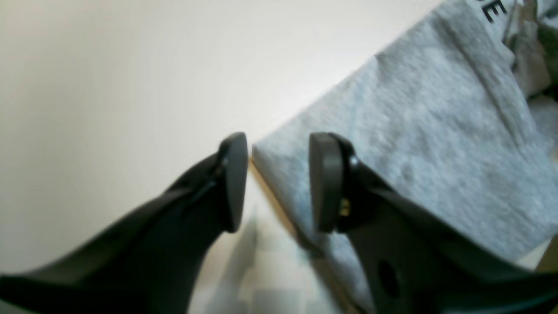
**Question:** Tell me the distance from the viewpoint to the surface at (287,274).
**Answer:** Depth: 18.3 cm.

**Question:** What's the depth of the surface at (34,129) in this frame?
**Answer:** Its depth is about 20.4 cm.

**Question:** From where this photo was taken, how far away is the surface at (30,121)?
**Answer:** It's about 20.5 cm away.

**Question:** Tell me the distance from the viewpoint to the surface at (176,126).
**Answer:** Depth: 20.4 cm.

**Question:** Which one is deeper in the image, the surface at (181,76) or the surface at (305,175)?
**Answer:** I'd go with the surface at (181,76).

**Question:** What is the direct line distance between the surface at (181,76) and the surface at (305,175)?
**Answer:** Close to 14.0 cm.

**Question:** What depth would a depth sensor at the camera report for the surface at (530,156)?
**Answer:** Approximately 17.9 cm.

